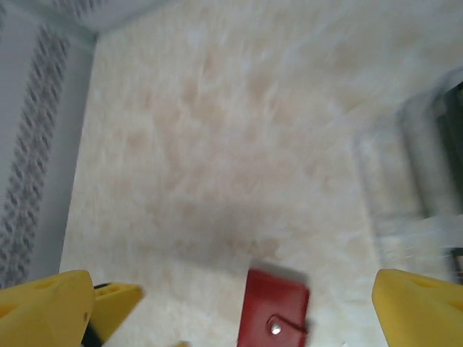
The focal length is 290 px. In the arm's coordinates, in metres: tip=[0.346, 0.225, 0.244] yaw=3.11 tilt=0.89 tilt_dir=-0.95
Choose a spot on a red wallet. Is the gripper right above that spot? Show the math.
Red wallet: at (275, 303)
Where the gripper would land: (373, 252)
Error right in the picture ≈ -0.102 m
Error up in the picture ≈ -0.056 m
Picture right, in the arm's axes = (cos(yaw), sin(yaw)) = (cos(3.11), sin(3.11)) = (-1.000, 0.032)
Picture up, in the arm's axes = (-sin(yaw), cos(yaw)) = (-0.032, -1.000)
Move = error right * picture right + error up * picture up = -0.102 * (-1.000, 0.032) + (-0.056) * (-0.032, -1.000) = (0.104, 0.053) m
Target = tip + move = (0.346, 0.225) + (0.104, 0.053) = (0.450, 0.278) m
Distance to move = sqrt(0.104^2 + 0.053^2) = 0.117 m
Lined up (within 0.02 m)? 0.117 >= 0.02, so no
